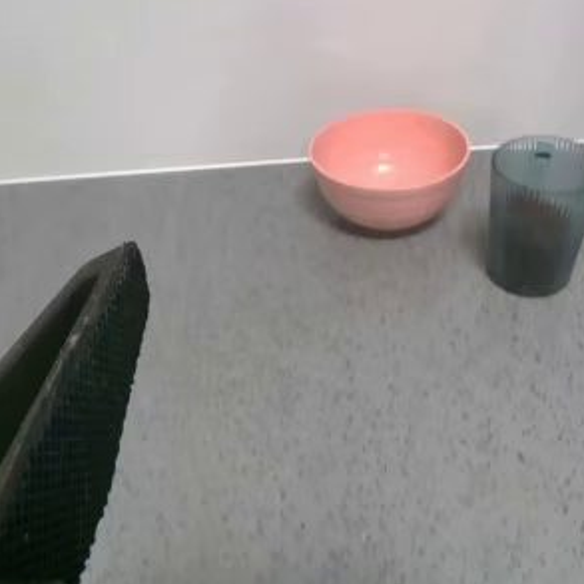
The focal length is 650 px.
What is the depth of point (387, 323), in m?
0.520
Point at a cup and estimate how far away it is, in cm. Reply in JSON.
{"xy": [543, 214], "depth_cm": 47.8}
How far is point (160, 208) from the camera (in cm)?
66.3
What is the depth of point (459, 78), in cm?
67.2
